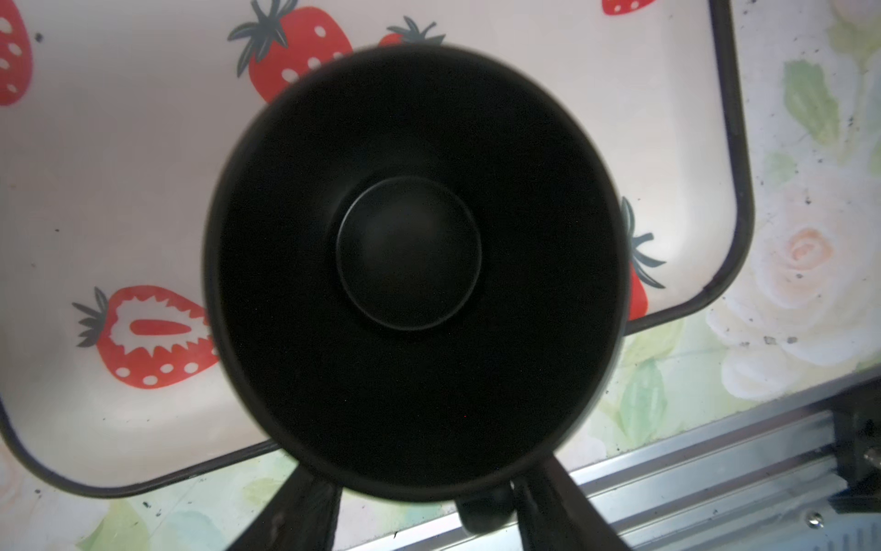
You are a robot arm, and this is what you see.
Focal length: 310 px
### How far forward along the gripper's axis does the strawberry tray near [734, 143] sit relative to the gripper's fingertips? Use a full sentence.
Along where the gripper points, the separation between its tips and the strawberry tray near [734, 143] is 9.8 centimeters.

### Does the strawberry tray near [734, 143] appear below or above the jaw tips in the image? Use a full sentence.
In the image, the strawberry tray near [734, 143] is above the jaw tips.

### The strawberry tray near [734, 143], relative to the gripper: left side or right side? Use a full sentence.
Horizontally, the strawberry tray near [734, 143] is offset from the gripper to the right.

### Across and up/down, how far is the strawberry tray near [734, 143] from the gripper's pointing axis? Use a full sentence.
It's 15.3 centimeters right and 7.0 centimeters up in the gripper's frame.

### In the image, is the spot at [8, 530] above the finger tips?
No.

